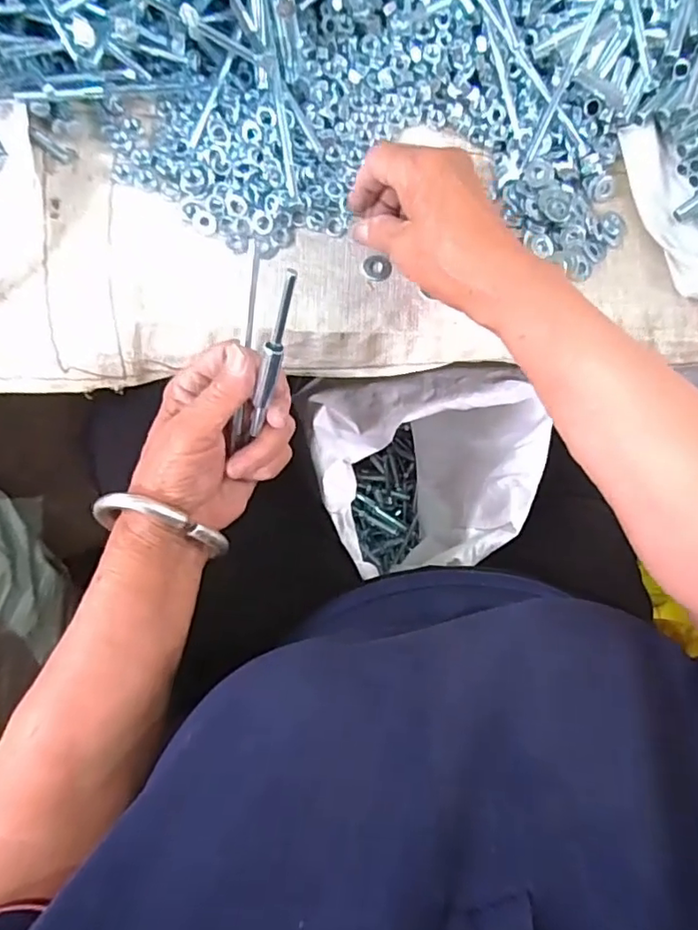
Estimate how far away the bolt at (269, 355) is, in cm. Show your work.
Edge pixels: (292, 270), (253, 439)
Real span ~ 9.8 cm
Span in the image = sqrt((292 - 253)**2 + (439 - 270)**2) = 173 px
Focal length ~ 580 px
Distance from the camera = focal length * real span / span in the image = 580 * 9.8 / 173 = 32.9 cm
